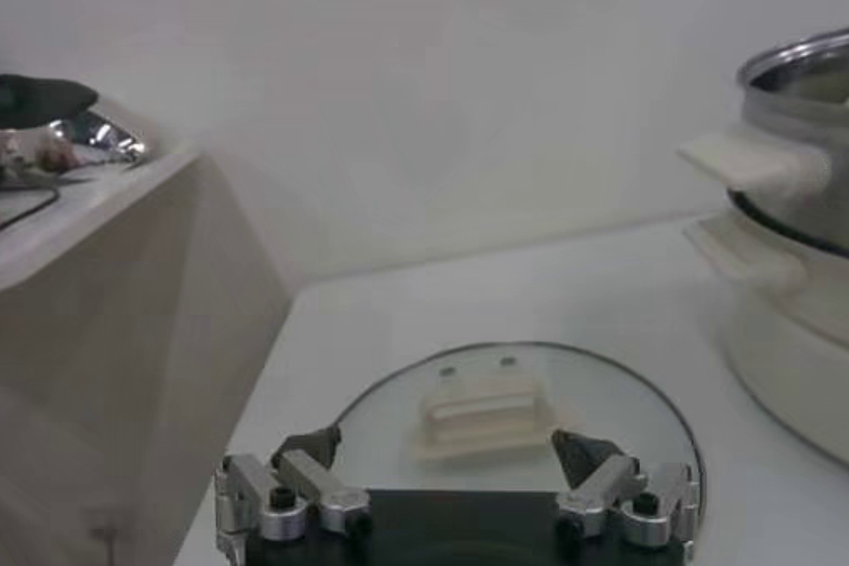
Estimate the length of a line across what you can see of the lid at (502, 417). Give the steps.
Real size: about 27.1 cm
Edge pixels: (340, 417), (682, 417)
Apparent size = 682 - 340 = 342 px
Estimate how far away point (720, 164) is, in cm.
30.0
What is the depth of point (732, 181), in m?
0.287
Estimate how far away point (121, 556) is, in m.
1.041
